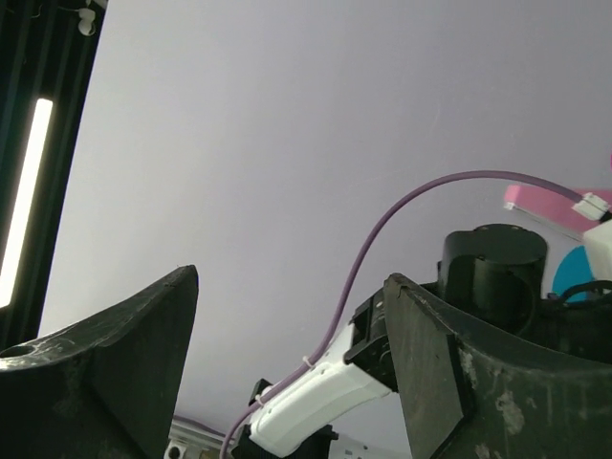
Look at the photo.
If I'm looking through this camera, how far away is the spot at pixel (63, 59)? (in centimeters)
209.8 cm.
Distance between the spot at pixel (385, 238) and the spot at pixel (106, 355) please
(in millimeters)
702 mm.
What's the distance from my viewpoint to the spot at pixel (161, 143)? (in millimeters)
757 mm.
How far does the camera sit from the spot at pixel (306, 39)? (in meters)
0.721 m.
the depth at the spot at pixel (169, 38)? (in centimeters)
73.4 cm.
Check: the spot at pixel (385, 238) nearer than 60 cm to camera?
No.
